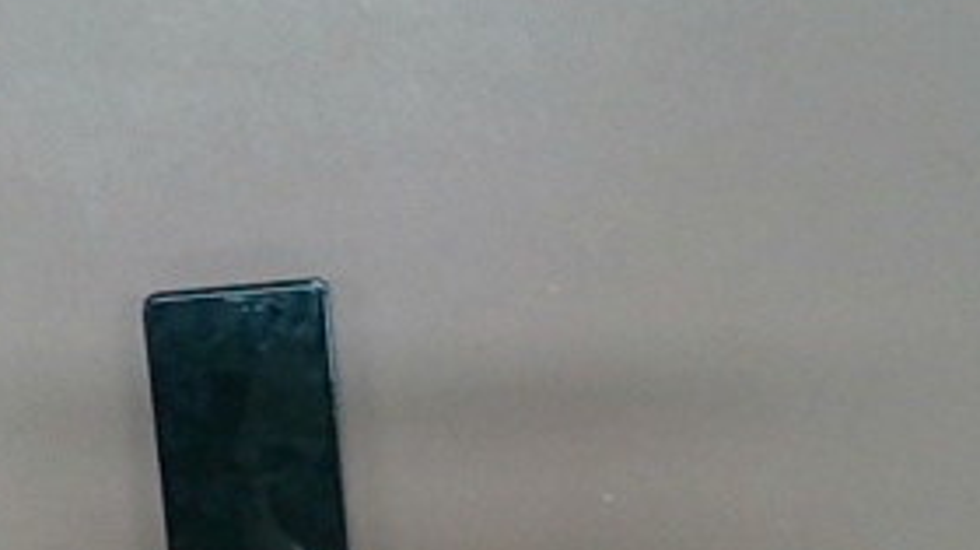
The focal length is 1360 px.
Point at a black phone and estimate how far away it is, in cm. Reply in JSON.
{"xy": [239, 352], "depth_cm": 52.7}
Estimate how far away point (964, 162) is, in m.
0.52
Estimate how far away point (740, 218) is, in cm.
52.1
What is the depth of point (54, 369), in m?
0.54
